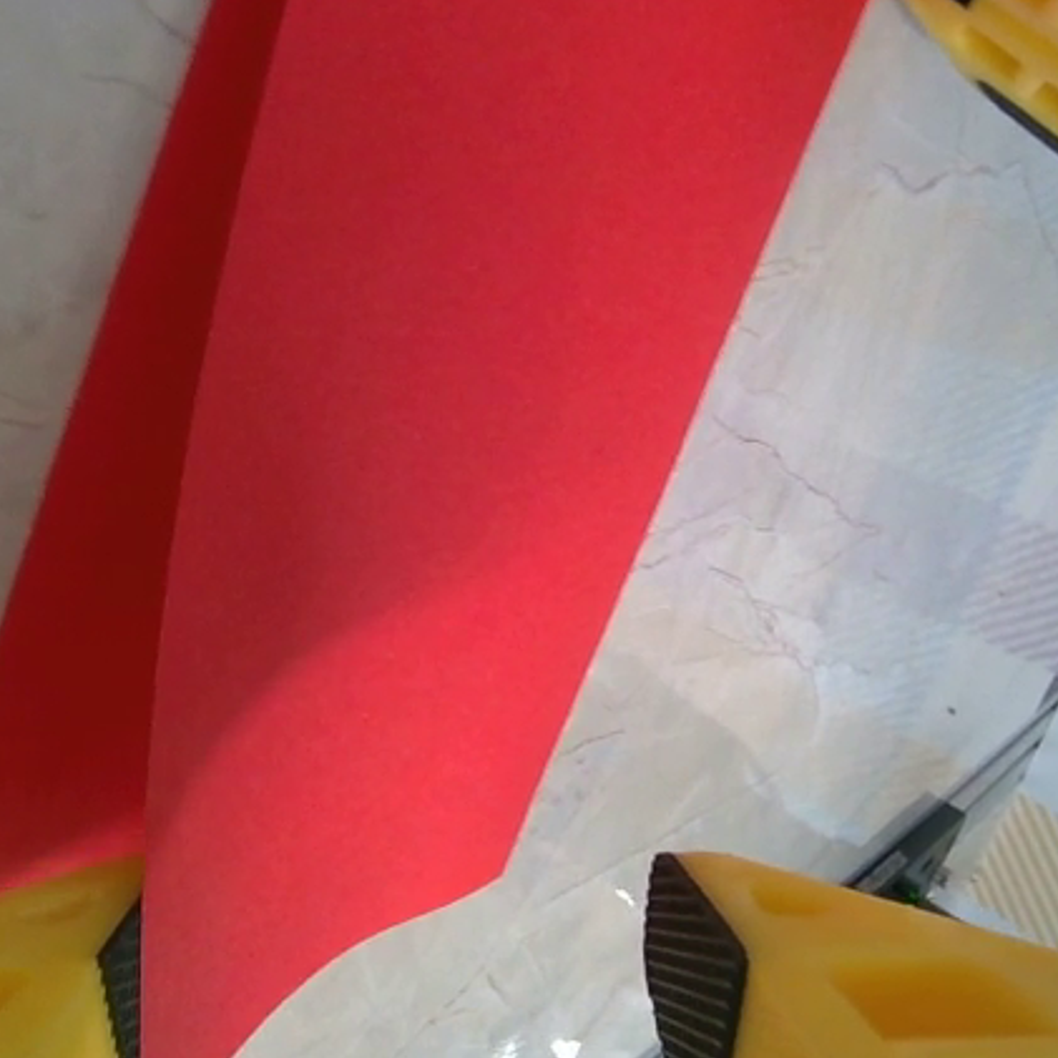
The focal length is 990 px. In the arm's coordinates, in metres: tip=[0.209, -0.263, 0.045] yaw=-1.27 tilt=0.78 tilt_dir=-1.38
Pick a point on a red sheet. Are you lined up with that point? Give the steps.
Red sheet: pixel (531, 129)
Going straight down, the gripper lands at: (246, 756)
Error right in the picture ≈ 0.043 m
Error up in the picture ≈ 0.061 m
Picture right, in the arm's axes = (cos(yaw), sin(yaw)) = (cos(-1.27), sin(-1.27)) = (0.296, -0.955)
Picture up, in the arm's axes = (-sin(yaw), cos(yaw)) = (0.955, 0.296)
Move = error right * picture right + error up * picture up = 0.043 * (0.296, -0.955) + 0.061 * (0.955, 0.296) = (0.071, -0.023) m
Goal = tip + move = (0.209, -0.263) + (0.071, -0.023) = (0.280, -0.286) m
Distance to move = sqrt(0.071^2 + (-0.023)^2) = 0.075 m
Lined up (within 0.02 m)? 0.075 >= 0.02, so no
